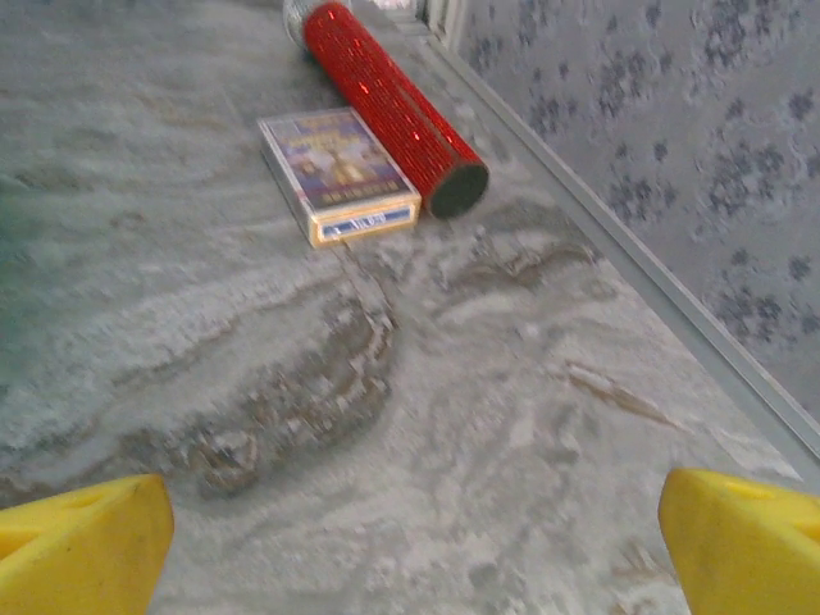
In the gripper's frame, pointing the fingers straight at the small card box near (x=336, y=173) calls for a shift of 39 mm left and 24 mm up.
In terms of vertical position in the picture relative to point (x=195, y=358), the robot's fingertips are further down.
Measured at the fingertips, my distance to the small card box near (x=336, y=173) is 201 mm.
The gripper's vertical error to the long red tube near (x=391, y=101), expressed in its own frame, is 57 mm up.
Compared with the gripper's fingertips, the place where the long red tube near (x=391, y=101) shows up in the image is higher.
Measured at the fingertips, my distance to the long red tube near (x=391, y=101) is 241 mm.
